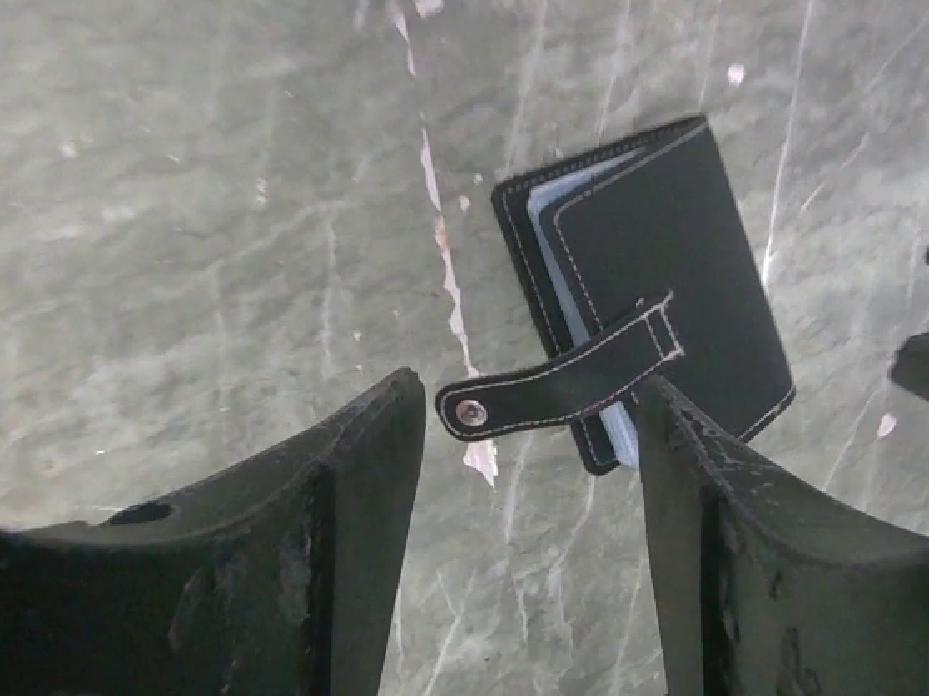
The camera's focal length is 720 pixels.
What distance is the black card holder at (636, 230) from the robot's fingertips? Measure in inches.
3.5

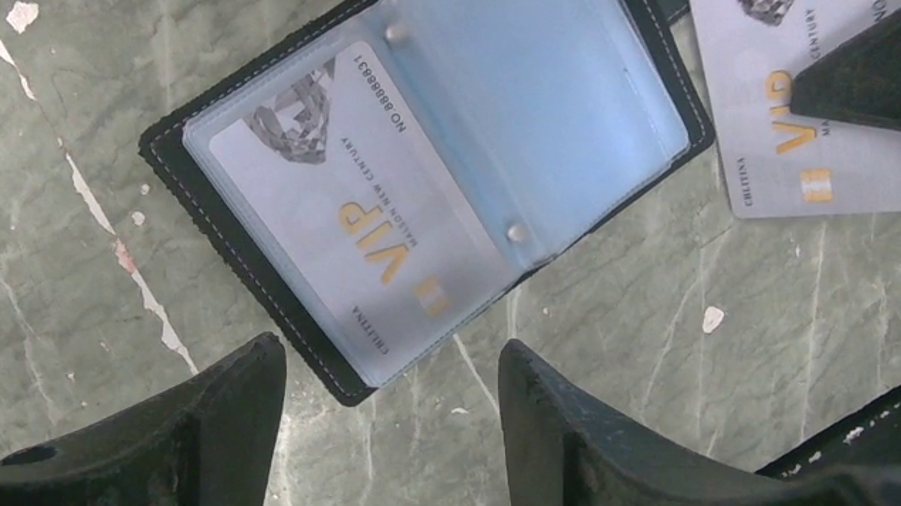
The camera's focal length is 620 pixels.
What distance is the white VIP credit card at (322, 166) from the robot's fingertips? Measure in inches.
2.3

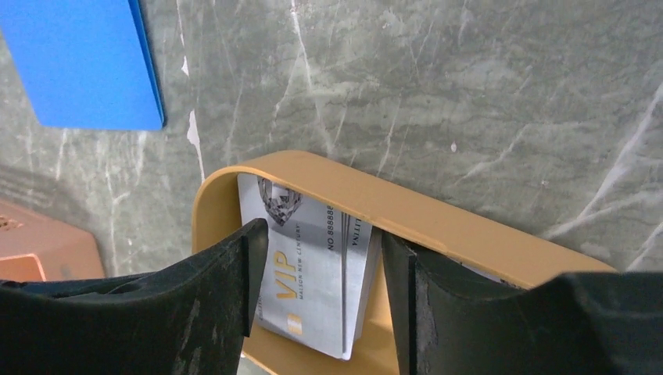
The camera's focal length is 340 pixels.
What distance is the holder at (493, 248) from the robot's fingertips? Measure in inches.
2.7

